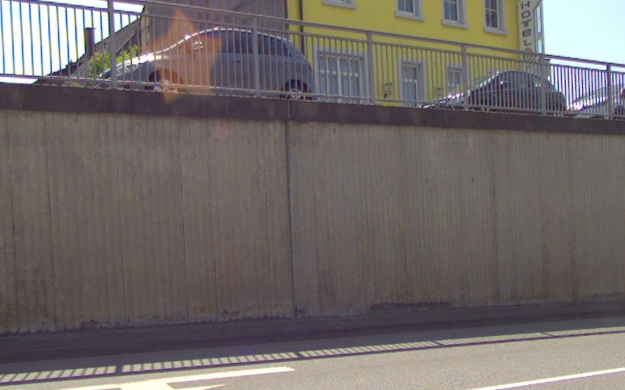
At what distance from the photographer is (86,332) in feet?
28.8

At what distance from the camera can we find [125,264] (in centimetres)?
963

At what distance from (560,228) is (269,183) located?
7.74 metres

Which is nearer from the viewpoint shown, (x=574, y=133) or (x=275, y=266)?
(x=275, y=266)

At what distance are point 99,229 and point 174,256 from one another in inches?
48.6

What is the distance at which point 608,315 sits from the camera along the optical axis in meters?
13.6

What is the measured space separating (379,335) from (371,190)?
3076 millimetres

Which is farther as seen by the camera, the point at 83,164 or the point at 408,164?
the point at 408,164

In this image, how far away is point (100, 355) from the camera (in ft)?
26.0

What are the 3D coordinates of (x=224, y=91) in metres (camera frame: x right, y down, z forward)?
(-1.50, -1.67, 11.56)

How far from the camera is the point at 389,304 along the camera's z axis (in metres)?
12.7

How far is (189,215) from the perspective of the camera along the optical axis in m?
10.3

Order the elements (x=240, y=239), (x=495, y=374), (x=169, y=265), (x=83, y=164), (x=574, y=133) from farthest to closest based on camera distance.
1. (x=574, y=133)
2. (x=240, y=239)
3. (x=169, y=265)
4. (x=83, y=164)
5. (x=495, y=374)

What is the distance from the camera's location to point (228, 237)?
1071cm

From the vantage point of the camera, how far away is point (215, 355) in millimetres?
8138

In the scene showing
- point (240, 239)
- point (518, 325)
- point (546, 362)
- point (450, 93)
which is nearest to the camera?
point (546, 362)

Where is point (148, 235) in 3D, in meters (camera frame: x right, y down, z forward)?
(-2.40, 0.57, 9.88)

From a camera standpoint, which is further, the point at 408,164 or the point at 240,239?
the point at 408,164

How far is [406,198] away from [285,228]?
9.11 ft

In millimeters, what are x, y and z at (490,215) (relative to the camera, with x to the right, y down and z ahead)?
(3531, 420, 14452)

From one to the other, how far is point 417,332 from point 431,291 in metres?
2.60

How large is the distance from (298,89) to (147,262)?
402 cm

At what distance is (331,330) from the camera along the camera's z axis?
10.4 m
